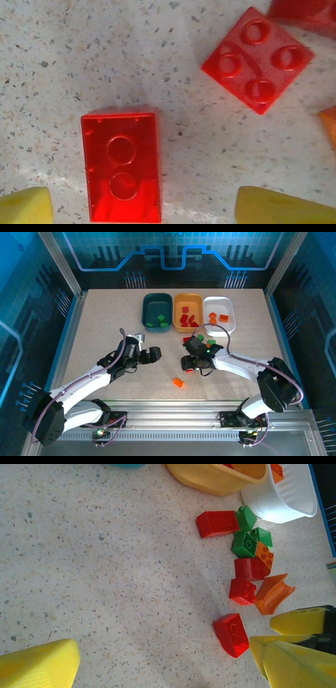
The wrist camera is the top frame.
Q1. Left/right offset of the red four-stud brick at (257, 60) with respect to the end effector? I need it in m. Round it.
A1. right: 0.04 m

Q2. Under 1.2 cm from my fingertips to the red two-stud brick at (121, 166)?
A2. no

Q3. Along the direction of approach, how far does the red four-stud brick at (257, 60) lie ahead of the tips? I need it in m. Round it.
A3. ~0.04 m

